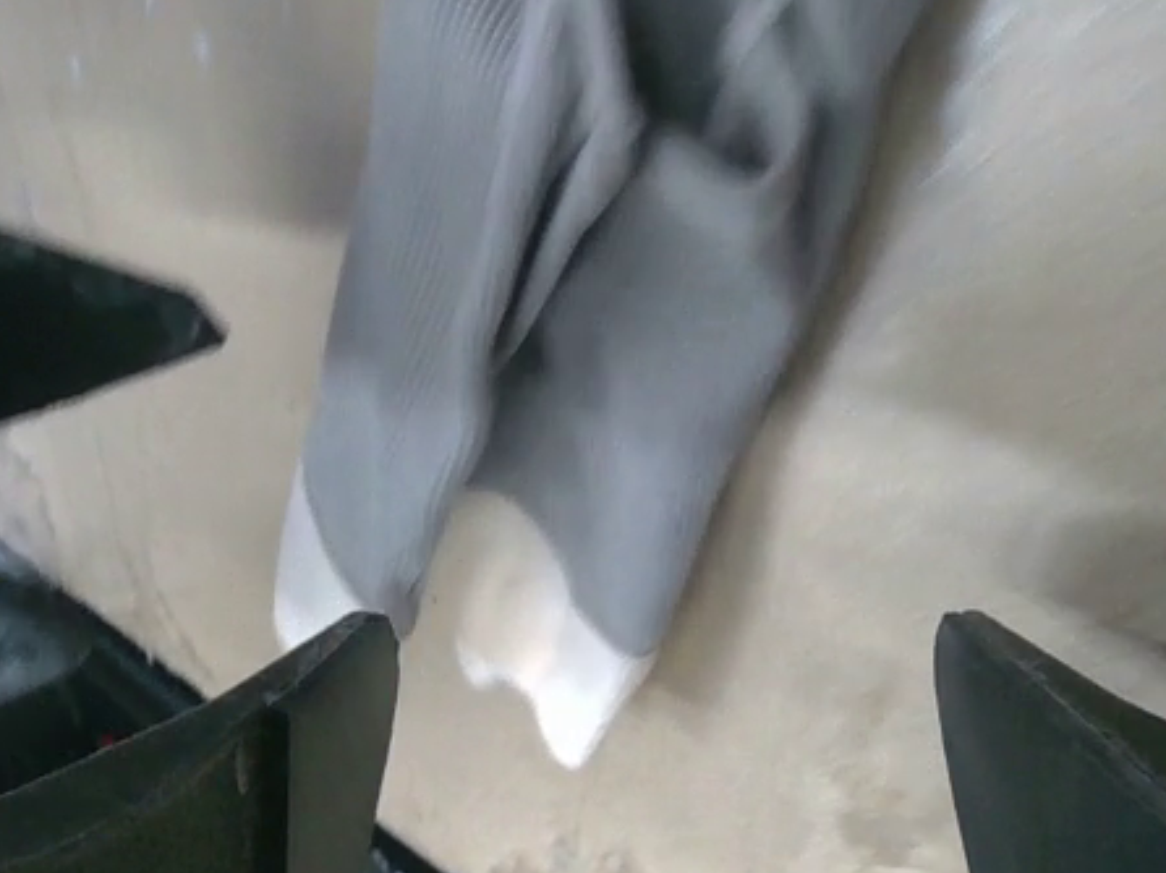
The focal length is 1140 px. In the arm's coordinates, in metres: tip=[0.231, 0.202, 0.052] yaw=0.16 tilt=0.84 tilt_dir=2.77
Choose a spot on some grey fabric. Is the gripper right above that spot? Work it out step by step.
Grey fabric: pixel (644, 30)
Going straight down, the gripper lands at: (850, 522)
Error right in the image ≈ -0.028 m
Error up in the image ≈ 0.069 m
Image right, in the arm's axes = (cos(yaw), sin(yaw)) = (cos(0.16), sin(0.16)) = (0.987, 0.159)
Image up, in the arm's axes = (-sin(yaw), cos(yaw)) = (-0.159, 0.987)
Move = error right · image right + error up · image up = -0.028 · (0.987, 0.159) + 0.069 · (-0.159, 0.987) = (-0.039, 0.064) m
New position = tip + move = (0.231, 0.202) + (-0.039, 0.064) = (0.192, 0.266) m
Distance to move = √((-0.039)² + 0.064²) = 0.075 m
Lined up (within 0.02 m)? 0.075 ≥ 0.02, so no
